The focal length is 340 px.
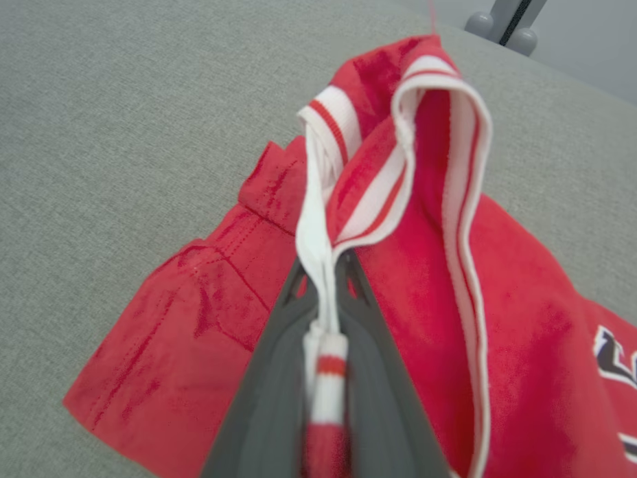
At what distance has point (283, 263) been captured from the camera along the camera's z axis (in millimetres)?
165

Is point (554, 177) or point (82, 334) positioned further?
point (554, 177)

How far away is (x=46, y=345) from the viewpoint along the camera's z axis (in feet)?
0.52

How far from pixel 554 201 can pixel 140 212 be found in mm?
239

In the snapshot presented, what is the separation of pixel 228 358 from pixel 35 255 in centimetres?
11.9

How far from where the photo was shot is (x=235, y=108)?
0.21 metres

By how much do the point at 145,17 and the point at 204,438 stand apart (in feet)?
0.95

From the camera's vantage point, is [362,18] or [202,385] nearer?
[202,385]

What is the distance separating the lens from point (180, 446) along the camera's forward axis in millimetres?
136

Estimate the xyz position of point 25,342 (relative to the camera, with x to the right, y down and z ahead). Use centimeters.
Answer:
(-14.0, 4.9, 16.0)

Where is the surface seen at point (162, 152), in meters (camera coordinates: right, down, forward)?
(-0.091, -0.051, 0.198)

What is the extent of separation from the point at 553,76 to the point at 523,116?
0.08m

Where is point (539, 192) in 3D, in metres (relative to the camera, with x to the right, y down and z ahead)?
(0.134, -0.028, 0.198)

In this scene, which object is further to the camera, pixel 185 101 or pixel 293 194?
pixel 185 101

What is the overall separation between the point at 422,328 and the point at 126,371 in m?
0.13

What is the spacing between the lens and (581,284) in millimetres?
173

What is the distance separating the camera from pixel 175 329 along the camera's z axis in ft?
0.49

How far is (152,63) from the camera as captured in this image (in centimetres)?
23.0

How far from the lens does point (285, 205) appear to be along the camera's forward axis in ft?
0.55

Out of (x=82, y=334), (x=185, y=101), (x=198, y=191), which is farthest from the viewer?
(x=185, y=101)

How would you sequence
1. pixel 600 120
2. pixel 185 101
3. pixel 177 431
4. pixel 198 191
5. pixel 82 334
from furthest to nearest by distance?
pixel 600 120 > pixel 185 101 > pixel 198 191 > pixel 82 334 > pixel 177 431

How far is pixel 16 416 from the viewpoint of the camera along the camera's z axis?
0.493 ft
